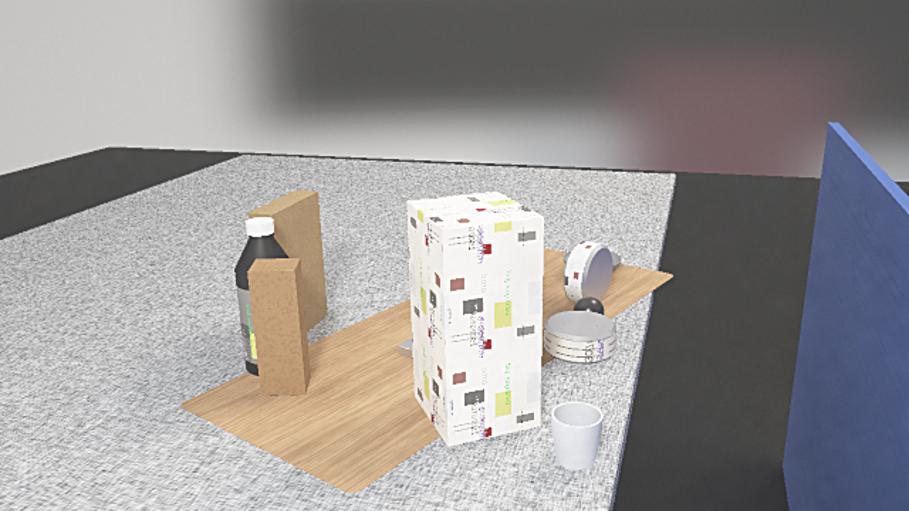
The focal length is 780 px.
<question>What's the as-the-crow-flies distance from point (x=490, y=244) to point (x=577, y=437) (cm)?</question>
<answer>18.6</answer>
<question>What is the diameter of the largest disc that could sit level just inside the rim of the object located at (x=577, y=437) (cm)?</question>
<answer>4.2</answer>
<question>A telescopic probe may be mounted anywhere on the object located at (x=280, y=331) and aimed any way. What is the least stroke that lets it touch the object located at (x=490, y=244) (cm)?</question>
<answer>11.8</answer>
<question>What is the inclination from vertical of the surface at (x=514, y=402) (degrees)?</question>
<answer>0</answer>
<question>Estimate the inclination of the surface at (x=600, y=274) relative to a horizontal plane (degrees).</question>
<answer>90</answer>
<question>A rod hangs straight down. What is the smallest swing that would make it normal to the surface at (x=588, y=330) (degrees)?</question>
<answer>1</answer>
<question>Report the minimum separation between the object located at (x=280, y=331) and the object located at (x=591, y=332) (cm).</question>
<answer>27.6</answer>
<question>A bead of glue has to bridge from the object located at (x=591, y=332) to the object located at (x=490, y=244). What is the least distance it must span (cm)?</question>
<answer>8.4</answer>
